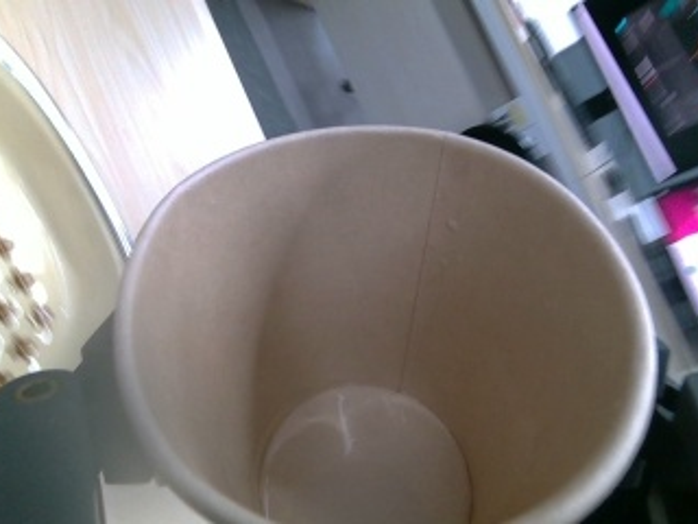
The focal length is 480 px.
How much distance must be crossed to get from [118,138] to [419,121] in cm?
129.5

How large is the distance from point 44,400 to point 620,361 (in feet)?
0.264

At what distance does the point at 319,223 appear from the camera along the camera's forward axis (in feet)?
0.364

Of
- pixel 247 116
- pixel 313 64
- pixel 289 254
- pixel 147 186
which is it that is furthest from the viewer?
pixel 313 64

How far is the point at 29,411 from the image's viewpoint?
0.188ft

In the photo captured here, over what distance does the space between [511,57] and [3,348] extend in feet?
4.581

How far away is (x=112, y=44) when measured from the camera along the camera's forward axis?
0.333 m

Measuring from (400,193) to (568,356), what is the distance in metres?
0.047

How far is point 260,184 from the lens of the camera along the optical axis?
0.311 feet

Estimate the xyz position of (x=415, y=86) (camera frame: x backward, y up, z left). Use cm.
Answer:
(-147.8, 54.0, -20.1)

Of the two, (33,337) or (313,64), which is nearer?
(33,337)

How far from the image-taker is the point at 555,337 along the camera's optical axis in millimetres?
89

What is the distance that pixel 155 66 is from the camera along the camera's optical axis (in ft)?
1.173

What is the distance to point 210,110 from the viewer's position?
0.387 meters

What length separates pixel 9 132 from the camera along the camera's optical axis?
0.461 feet

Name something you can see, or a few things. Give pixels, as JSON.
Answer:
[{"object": "paper cup", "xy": [391, 337]}]

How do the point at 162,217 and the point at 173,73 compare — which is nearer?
the point at 162,217

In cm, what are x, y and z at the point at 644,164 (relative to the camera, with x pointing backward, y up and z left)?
(-147.3, 28.7, -86.8)
